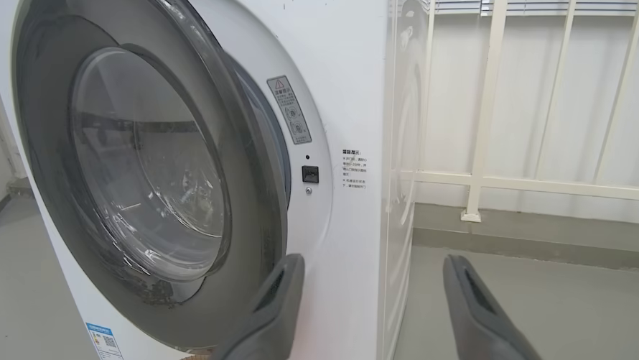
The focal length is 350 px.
### Estimate how far from the lens the white railing at pixel [487, 93] is. Give it in meters. Number only.
1.048

### Range to the low grey step at pixel [585, 243]? Give it in meters. Number only.
1.040

### Which is the far one, the spot at [445, 32] or the spot at [395, 219]?
spot at [445, 32]

### At what distance from the camera does the spot at [119, 254] appear? Give it in meters. Number only.
0.569

### distance from the white railing at pixel [487, 93] to the low grey step at pixel [585, 243]? Give it in meters. Number only.
0.590

### Which of the spot at [454, 73] or the spot at [89, 259] is the shorter distance from the camera?
spot at [89, 259]

### From where this photo was taken, how far away is the spot at [299, 142]? Give it in meters. Number only.
0.452

